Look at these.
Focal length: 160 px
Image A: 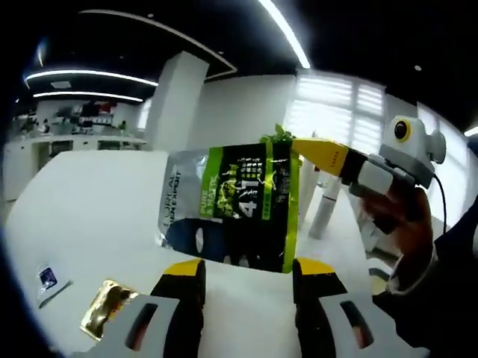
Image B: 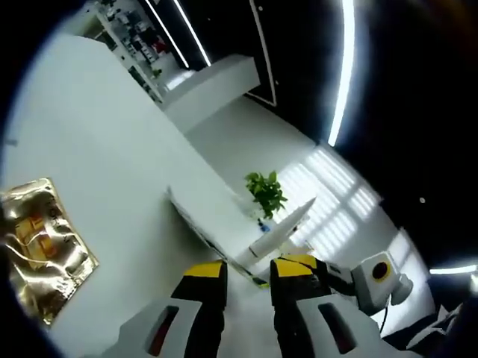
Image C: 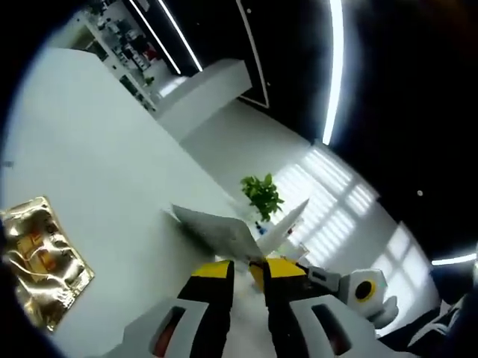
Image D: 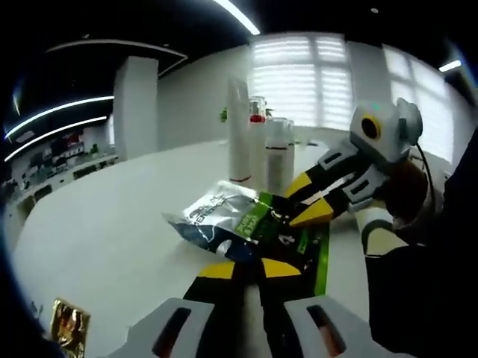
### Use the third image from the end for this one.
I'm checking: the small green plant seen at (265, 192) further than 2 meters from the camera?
No

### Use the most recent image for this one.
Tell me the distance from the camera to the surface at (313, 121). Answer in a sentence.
The z-distance from the camera to the surface at (313, 121) is 2.05 meters.

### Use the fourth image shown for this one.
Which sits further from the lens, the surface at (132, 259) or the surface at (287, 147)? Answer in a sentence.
Between the surface at (287, 147) and the surface at (132, 259), the greater distance from the camera belongs to the surface at (287, 147).

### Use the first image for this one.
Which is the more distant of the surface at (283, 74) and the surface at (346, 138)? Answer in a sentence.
From the camera's viewpoint, the farther of the surface at (283, 74) and the surface at (346, 138) is the surface at (283, 74).

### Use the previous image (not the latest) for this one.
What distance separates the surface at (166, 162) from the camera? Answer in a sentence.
In camera coordinates, the surface at (166, 162) has a depth of 0.42 meters.

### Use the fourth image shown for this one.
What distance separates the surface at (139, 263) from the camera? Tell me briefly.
The camera depth at the surface at (139, 263) is 0.12 meters.

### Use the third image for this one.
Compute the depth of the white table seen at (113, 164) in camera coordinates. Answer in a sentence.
Relative to the camera, the white table seen at (113, 164) sits at a depth of 0.15 meters.

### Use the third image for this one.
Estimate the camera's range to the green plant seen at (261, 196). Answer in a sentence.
Relative to the camera, the green plant seen at (261, 196) sits at a depth of 1.11 meters.

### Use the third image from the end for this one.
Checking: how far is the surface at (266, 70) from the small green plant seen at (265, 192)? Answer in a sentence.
The straight-line distance between the surface at (266, 70) and the small green plant seen at (265, 192) is 2.74 meters.

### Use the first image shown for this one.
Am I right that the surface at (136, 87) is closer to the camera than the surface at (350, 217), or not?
No

